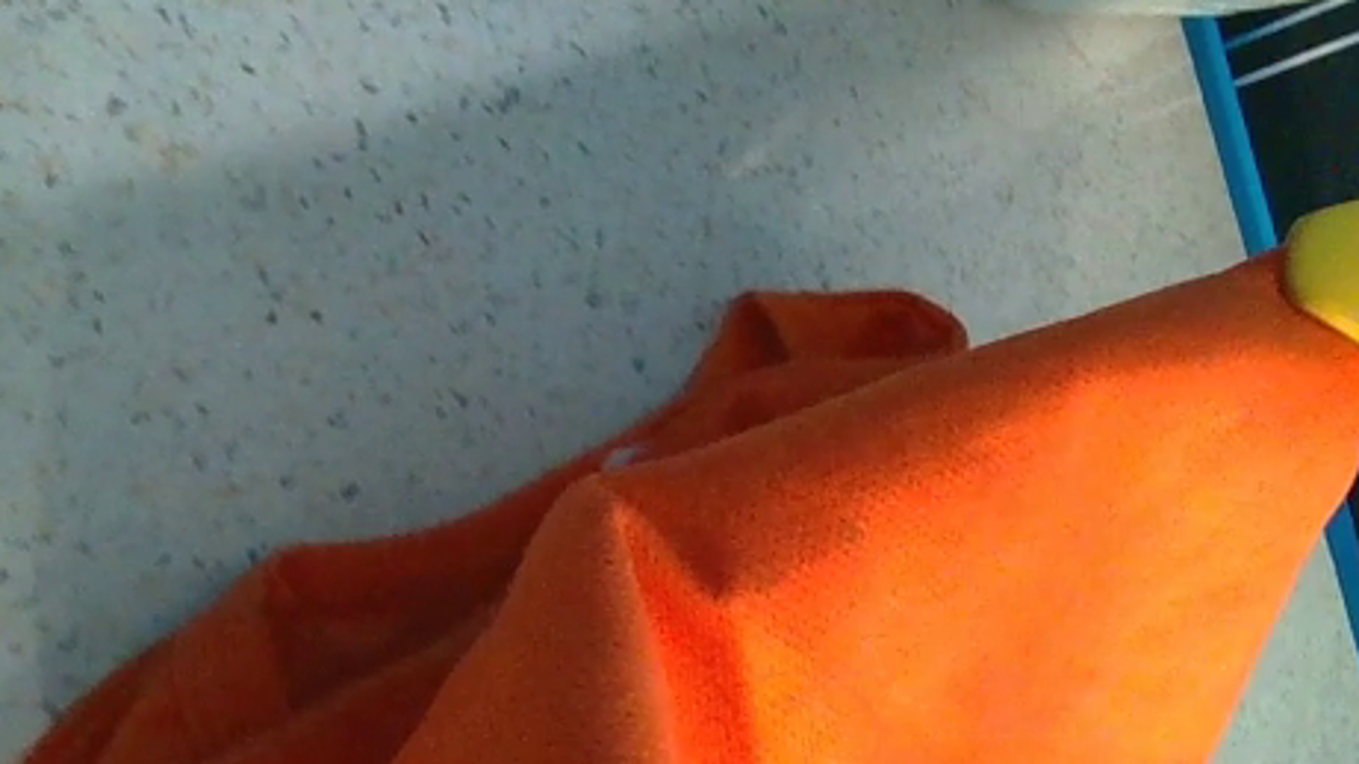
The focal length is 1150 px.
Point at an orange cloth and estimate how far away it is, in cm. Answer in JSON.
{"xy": [879, 662], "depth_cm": 14.9}
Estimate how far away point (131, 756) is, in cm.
16.1
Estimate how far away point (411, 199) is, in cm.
21.7
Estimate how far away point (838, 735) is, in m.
0.145
